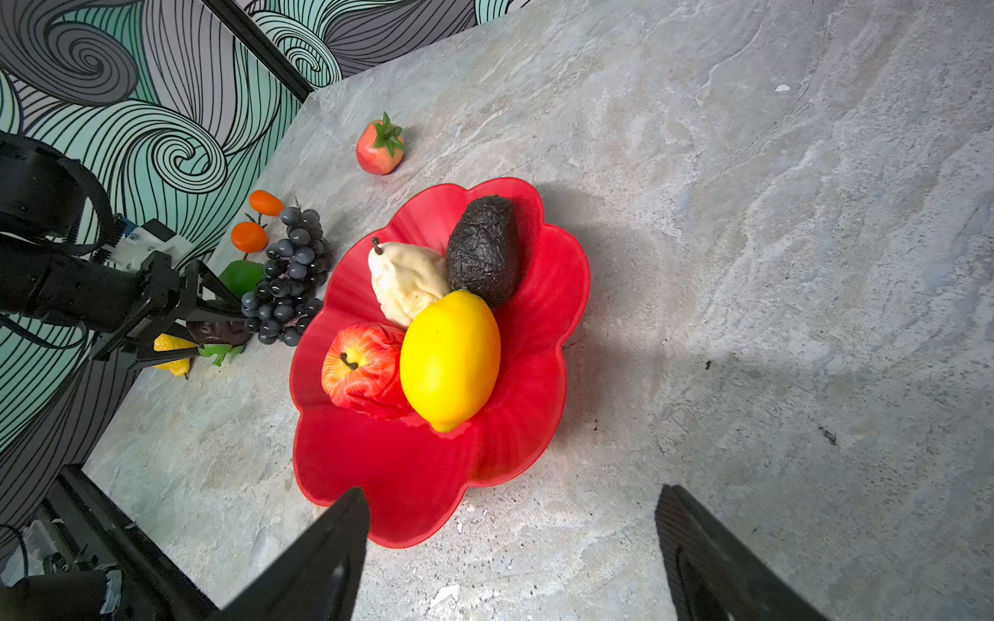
- sideways offset of the red fruit bowl @ [403, 484] from fingertips: 0.069 m to the left
- end effector approach offset of the red fruit bowl @ [403, 484]: 0.094 m
